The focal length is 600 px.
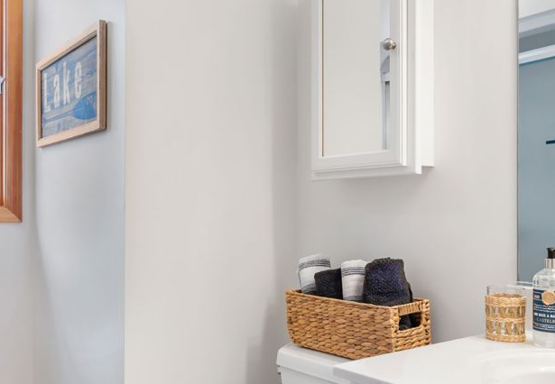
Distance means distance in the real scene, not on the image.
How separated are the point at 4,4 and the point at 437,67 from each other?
1.74m

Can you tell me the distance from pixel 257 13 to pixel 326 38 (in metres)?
0.31

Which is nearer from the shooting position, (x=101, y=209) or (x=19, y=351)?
(x=101, y=209)

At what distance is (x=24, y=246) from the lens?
7.60 feet

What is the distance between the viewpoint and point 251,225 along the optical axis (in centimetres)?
188

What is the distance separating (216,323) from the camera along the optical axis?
5.85ft

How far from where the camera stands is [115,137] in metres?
1.69

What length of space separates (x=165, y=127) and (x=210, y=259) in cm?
41

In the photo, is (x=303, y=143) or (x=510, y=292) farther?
(x=303, y=143)

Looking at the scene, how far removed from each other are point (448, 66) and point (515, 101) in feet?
0.70

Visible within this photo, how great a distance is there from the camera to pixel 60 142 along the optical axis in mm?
2065

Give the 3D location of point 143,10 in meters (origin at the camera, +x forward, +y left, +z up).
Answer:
(1.68, 0.37, 0.50)

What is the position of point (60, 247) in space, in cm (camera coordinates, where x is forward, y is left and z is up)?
(207, 75, -19)

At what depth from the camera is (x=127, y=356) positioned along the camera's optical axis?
1.61 meters

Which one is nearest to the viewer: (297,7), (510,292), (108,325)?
(510,292)

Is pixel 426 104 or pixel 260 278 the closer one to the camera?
pixel 426 104

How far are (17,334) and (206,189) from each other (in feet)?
3.53

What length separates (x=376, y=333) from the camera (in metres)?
1.39

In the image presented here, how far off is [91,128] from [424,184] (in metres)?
0.97

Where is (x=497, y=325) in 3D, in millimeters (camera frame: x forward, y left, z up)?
(1249, -460, -281)

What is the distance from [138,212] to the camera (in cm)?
165

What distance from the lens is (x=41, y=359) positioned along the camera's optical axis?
2221 millimetres

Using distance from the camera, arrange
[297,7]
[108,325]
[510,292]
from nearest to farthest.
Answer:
[510,292], [108,325], [297,7]
